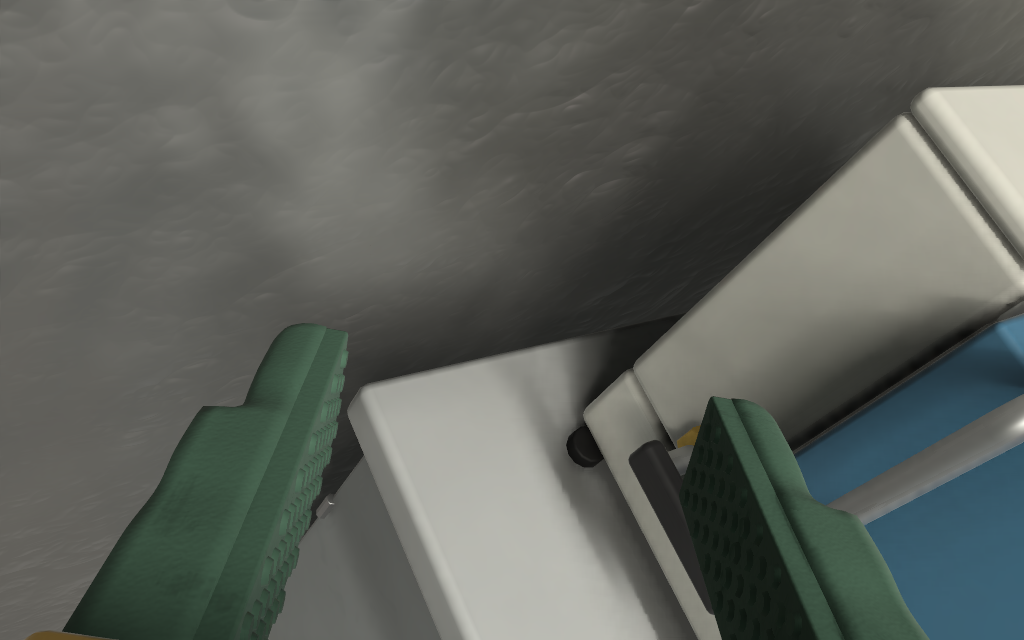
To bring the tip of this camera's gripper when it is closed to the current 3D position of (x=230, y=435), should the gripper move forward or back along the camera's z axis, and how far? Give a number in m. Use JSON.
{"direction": "back", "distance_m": 0.041}

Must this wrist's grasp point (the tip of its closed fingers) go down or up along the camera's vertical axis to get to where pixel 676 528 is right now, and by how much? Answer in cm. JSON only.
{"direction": "down", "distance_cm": 7.3}

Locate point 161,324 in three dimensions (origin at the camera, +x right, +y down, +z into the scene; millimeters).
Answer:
(-154, 2, 411)

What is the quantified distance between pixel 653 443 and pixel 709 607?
0.072 meters

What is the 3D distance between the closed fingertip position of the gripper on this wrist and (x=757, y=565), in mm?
48

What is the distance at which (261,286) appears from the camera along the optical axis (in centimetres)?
41.9

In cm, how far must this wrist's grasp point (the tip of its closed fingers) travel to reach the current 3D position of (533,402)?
36.3

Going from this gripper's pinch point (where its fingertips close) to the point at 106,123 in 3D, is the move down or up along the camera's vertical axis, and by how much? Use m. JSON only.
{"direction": "up", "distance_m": 0.078}

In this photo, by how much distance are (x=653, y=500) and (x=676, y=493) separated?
0.013 meters

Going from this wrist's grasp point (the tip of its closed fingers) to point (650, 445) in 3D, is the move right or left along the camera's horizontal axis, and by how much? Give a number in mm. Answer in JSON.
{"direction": "right", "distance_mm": 59}

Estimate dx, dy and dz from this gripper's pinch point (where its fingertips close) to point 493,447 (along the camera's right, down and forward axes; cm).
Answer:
(-1.1, 5.1, 33.4)

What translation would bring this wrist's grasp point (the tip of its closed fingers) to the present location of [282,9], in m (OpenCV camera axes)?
(-0.071, -0.110, 0.134)

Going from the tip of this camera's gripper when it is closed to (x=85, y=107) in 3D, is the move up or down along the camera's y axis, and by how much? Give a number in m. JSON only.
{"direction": "up", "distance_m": 0.081}

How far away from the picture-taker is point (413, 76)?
0.341 m

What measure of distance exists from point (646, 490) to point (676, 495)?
0.052ft

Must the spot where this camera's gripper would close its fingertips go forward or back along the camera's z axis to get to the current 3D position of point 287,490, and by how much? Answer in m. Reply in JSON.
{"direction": "back", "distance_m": 0.047}

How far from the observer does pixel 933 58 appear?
1.742 ft

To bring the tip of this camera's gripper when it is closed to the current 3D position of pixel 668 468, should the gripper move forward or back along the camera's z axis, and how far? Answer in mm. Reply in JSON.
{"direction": "forward", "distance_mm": 253}

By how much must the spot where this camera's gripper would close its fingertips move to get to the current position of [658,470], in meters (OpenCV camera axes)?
(0.062, 0.049, 0.252)

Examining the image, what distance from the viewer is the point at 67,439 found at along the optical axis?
1.533 feet
